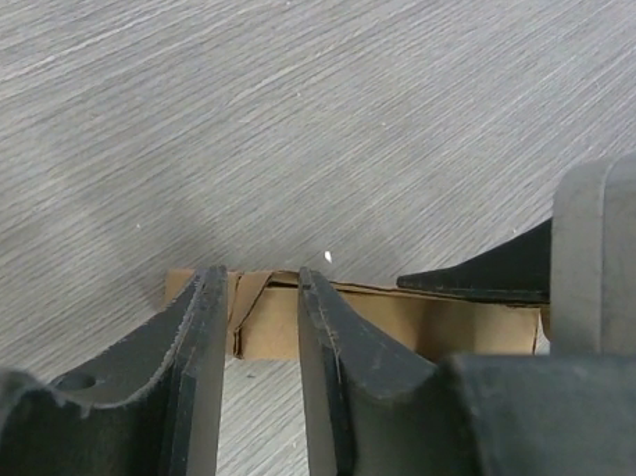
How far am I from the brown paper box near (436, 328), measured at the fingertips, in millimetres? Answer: 77 mm.
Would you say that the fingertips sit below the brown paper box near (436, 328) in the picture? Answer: No.
